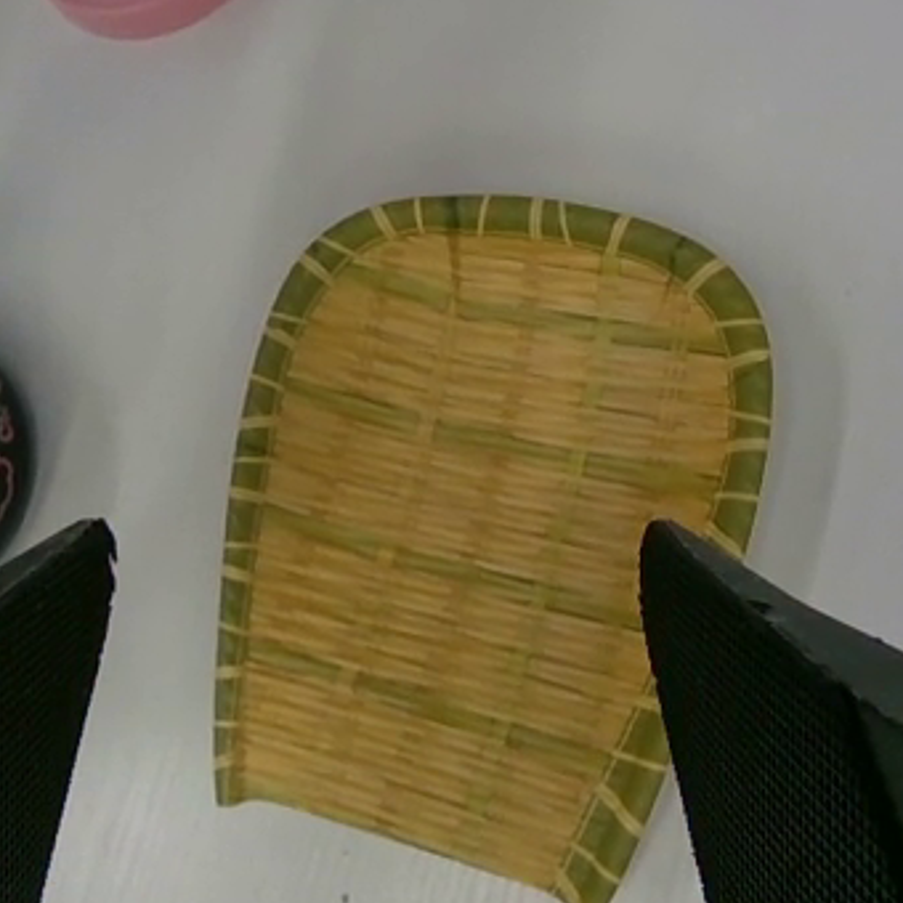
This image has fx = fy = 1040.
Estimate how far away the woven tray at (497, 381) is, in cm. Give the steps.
Real size ~ 20.6 cm
Edge pixels: (377, 829), (580, 208)
Apparent size = sqrt((580 - 377)**2 + (829 - 208)**2) = 653 px
Distance from the camera = focal length * real size / apparent size = 1040 * 20.6 / 653 = 32.8 cm
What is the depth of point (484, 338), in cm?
35.9
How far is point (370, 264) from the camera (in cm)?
35.9
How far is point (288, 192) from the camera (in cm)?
40.7
